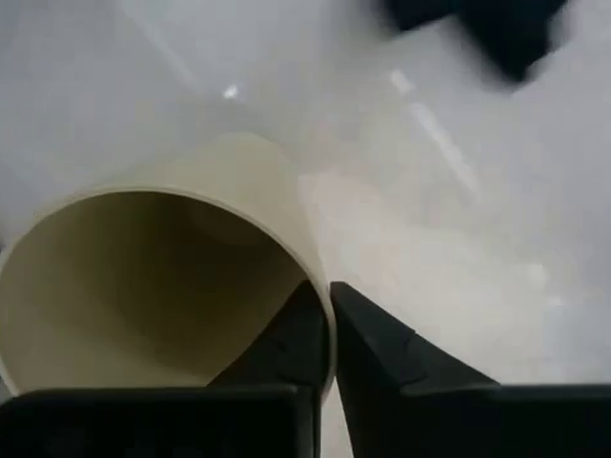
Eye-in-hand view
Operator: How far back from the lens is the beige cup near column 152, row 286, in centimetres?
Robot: Approximately 15.1 cm.
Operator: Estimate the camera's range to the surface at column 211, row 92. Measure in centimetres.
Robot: Somewhere near 23.5 cm.
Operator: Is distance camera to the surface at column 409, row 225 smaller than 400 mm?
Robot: Yes
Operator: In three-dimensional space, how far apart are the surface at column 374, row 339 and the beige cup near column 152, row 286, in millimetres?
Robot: Close to 103 mm.
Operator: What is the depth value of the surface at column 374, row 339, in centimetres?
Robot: I'd estimate 7.5 cm.
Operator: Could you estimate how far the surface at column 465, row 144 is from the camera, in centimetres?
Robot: Looks like 25.2 cm.
